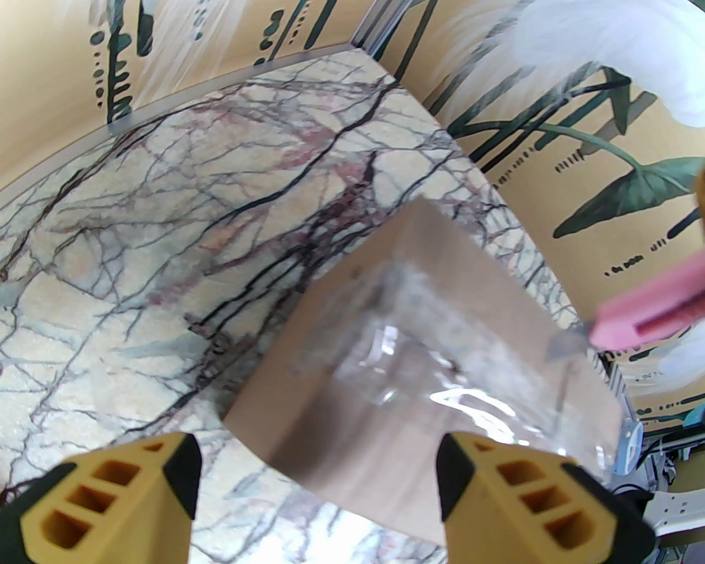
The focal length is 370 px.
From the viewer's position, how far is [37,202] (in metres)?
0.243

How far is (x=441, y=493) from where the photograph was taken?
8.5cm

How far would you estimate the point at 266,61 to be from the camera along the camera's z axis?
42.0 centimetres

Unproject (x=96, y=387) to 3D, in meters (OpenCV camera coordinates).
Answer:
(-0.164, 0.086, 0.222)

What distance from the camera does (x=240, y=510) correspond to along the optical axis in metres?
0.228

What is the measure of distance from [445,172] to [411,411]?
38.7cm

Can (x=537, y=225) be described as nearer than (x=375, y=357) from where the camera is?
No

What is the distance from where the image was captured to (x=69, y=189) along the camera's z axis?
260mm

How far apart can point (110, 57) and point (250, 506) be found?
1.277 ft

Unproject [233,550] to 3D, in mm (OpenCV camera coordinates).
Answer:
(-67, 215, 211)

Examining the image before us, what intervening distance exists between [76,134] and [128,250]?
14.7 cm

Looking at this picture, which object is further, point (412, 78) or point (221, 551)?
point (412, 78)

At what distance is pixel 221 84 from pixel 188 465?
392mm

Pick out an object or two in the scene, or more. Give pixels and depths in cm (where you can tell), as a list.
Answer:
- knife (644, 319)
- taped box (418, 358): 12.7 cm

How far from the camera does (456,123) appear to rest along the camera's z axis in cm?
51.6

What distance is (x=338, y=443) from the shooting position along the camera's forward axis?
0.371ft

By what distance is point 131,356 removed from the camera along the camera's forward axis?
0.240 m
